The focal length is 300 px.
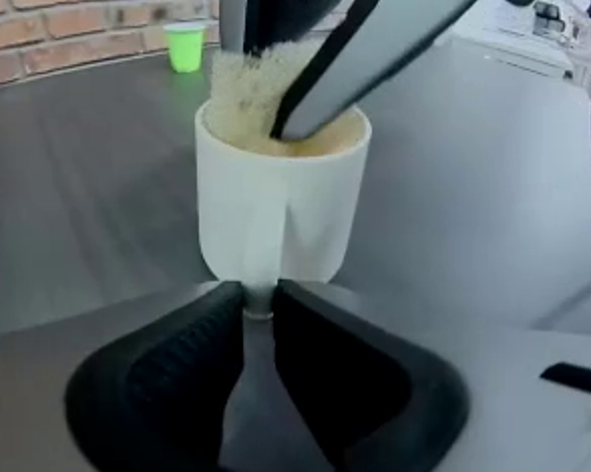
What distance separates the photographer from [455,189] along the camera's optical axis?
0.265 metres

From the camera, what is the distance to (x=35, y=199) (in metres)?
0.195

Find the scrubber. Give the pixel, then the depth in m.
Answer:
[256,97], 0.120 m

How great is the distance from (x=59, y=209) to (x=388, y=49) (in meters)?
0.241

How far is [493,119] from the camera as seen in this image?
40.1cm

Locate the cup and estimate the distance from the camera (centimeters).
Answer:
(284,197), 12.7 centimeters

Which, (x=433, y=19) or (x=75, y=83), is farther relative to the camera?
(x=75, y=83)

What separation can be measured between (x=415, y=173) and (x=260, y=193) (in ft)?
0.669

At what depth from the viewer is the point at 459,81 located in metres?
0.550

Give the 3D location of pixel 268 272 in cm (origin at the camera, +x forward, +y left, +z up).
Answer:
(11.8, 1.0, -1.4)

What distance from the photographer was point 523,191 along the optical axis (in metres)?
0.270

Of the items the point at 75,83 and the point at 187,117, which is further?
the point at 75,83

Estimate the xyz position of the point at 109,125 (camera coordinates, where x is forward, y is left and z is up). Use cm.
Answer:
(29.7, 21.7, 11.8)

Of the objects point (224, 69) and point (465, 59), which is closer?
point (224, 69)

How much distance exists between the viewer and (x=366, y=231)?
0.218 m

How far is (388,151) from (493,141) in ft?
0.533

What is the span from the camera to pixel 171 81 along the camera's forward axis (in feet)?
1.394

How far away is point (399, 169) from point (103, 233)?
255 mm

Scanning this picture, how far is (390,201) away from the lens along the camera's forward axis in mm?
246
